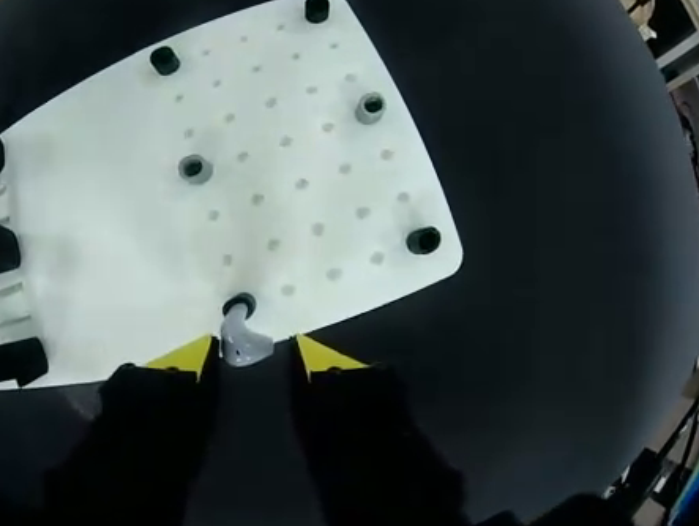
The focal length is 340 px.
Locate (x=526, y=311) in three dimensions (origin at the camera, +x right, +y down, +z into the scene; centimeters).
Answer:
(9.7, 2.9, 16.2)

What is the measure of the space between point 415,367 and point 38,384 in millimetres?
207

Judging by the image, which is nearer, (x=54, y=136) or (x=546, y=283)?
(x=54, y=136)

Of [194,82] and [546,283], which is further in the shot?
[546,283]

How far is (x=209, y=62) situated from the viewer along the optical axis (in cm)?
12.6

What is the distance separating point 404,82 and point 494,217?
7.9 cm

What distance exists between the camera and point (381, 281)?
143 millimetres

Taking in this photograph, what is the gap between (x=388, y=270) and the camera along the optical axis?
0.471 ft

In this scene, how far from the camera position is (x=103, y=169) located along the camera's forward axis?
0.395 ft

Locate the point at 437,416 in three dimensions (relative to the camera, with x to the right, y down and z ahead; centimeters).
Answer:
(4.9, 7.9, 15.7)

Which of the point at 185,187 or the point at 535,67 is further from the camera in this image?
the point at 535,67

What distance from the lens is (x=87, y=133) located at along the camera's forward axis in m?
0.117

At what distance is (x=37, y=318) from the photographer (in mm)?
116

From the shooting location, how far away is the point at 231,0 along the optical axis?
13.0 centimetres

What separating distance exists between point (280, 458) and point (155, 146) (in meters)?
0.164

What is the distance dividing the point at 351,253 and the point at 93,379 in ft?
0.468

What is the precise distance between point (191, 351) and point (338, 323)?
68 millimetres

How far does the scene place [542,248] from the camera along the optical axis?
163mm

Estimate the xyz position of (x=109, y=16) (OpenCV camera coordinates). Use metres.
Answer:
(-0.134, -0.146, 0.118)

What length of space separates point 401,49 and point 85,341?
0.219m

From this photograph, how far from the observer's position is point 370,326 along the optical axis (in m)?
0.148
